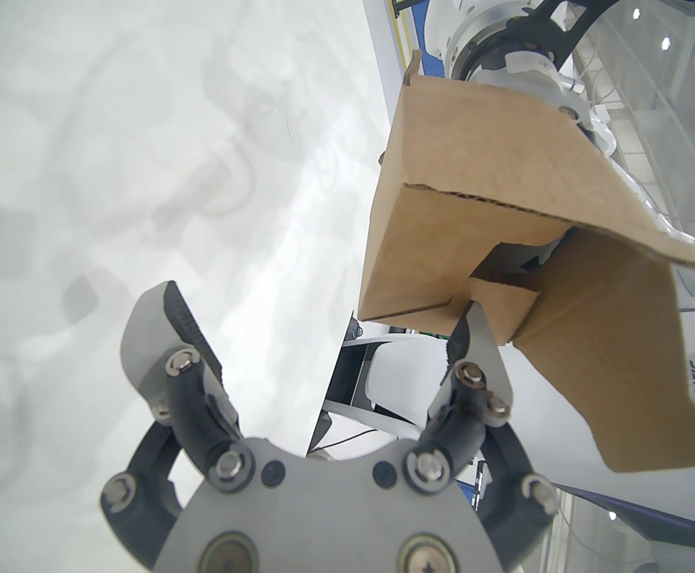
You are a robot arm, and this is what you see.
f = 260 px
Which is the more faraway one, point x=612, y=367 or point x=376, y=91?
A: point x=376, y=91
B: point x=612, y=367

A

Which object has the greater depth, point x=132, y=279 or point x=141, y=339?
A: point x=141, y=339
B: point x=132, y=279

B

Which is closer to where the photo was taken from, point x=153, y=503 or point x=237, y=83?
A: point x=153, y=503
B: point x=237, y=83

A

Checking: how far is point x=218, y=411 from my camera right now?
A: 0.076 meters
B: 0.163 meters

A

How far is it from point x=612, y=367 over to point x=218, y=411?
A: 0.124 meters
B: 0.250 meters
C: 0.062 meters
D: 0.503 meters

A

